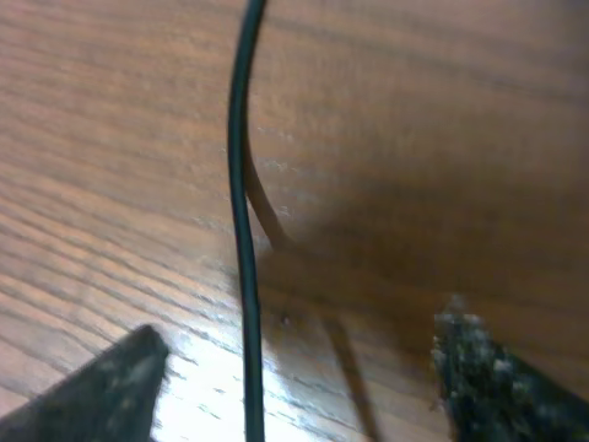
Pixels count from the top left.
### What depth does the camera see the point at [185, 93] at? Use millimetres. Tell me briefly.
About 132 mm from the camera.

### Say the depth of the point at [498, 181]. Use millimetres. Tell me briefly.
110 mm.

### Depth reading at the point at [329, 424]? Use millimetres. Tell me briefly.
I'd say 117 mm.

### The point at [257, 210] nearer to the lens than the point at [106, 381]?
Nope.

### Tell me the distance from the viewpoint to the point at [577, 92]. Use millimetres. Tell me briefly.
It's 106 mm away.

